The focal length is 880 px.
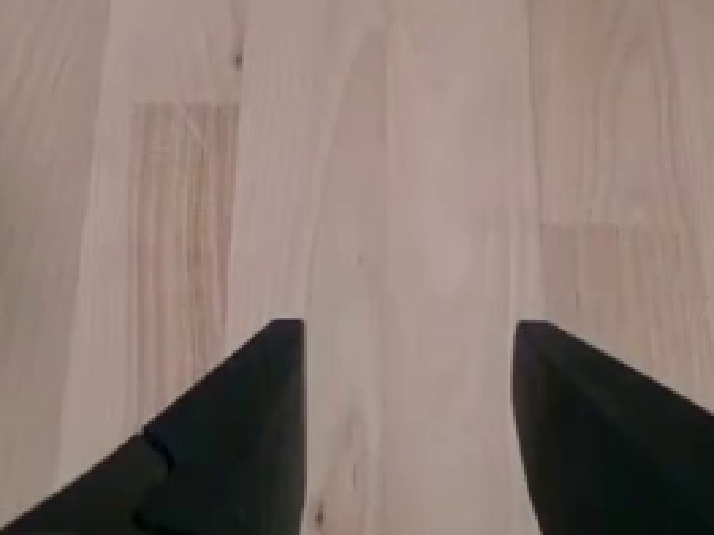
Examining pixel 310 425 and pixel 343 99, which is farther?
pixel 343 99

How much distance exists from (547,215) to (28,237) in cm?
16.1

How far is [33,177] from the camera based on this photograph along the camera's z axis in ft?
0.917

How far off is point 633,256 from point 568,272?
0.020 metres

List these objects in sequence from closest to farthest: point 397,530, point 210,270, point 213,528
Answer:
point 213,528 → point 397,530 → point 210,270

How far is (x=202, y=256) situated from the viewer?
269 mm

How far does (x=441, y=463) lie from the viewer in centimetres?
25.0

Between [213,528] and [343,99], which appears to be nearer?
[213,528]

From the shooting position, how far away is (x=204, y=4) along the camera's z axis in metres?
0.294

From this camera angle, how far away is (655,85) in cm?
27.9

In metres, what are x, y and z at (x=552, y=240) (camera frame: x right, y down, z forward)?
(0.058, -0.008, 0.266)

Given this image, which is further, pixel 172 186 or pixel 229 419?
pixel 172 186

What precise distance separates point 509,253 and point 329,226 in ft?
0.179

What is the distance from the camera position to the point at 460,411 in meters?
0.253

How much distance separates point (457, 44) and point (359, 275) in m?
0.084

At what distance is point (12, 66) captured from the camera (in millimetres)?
291

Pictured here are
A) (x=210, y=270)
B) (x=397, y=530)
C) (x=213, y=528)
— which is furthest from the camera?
(x=210, y=270)

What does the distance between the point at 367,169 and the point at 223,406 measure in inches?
7.88

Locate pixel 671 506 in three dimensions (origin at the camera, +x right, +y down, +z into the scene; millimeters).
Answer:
(24, 18, 69)

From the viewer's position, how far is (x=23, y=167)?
0.281m

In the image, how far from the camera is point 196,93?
285 millimetres

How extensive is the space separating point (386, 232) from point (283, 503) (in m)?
0.186

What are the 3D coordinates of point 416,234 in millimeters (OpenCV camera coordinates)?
(18, -10, 268)
